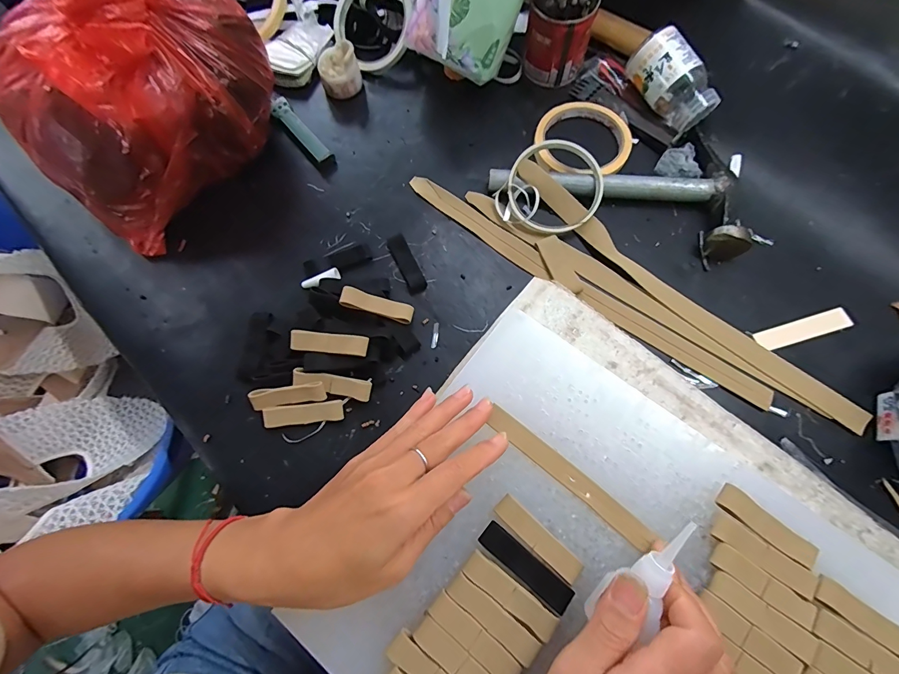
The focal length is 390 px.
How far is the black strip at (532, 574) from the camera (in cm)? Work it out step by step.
Opposite edges: (485, 527), (568, 605)
True span: about 7.1 cm
Apparent span = sqrt((568 - 485)^2 + (605 - 527)^2) = 114 px
Depth = focal length * true span / apparent span = 390 * 7.1 / 114 = 24.3 cm
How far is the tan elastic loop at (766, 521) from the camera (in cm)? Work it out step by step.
Opposite edges: (720, 491), (815, 562)
True span: about 7.5 cm
Apparent span = sqrt((815 - 720)^2 + (562 - 491)^2) = 119 px
Depth = focal length * true span / apparent span = 390 * 7.5 / 119 = 24.6 cm
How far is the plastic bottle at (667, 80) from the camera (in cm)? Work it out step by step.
Opposite edges: (643, 42), (703, 119)
True span: about 9.4 cm
Apparent span = sqrt((703 - 643)^2 + (119 - 42)^2) = 98 px
Depth = focal length * true span / apparent span = 390 * 9.4 / 98 = 37.4 cm
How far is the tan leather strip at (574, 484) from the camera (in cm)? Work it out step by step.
Opposite edges: (492, 413), (652, 545)
True span: about 13.7 cm
Apparent span = sqrt((652 - 492)^2 + (545 - 413)^2) = 207 px
Depth = focal length * true span / apparent span = 390 * 13.7 / 207 = 25.8 cm
